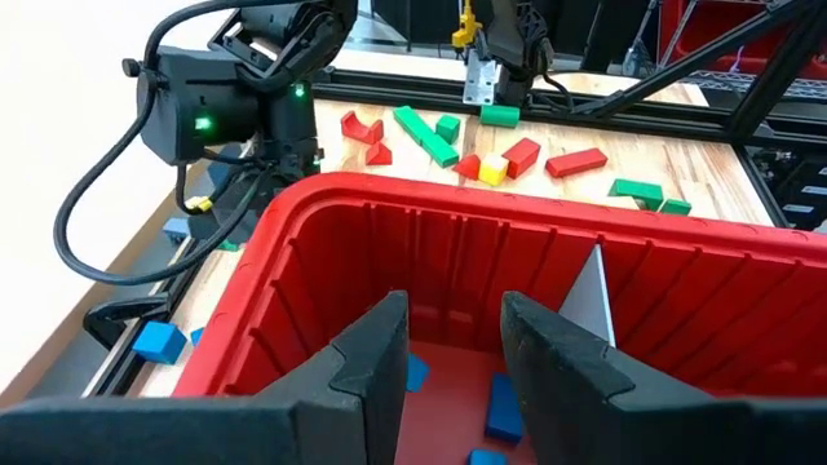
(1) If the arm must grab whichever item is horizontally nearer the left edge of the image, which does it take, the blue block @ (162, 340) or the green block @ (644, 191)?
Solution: the blue block
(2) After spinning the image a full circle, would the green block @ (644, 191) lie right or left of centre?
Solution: right
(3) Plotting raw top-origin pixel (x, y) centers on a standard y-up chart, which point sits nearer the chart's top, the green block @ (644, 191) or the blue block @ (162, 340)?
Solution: the blue block
